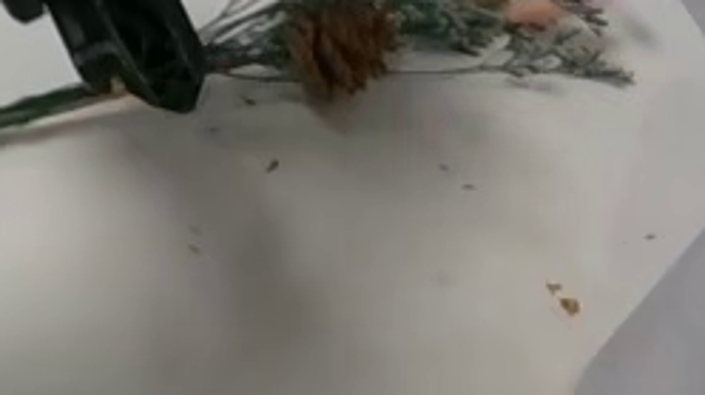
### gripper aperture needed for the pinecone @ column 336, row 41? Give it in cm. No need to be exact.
About 4 cm.

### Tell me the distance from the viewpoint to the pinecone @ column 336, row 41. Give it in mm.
Roughly 376 mm.

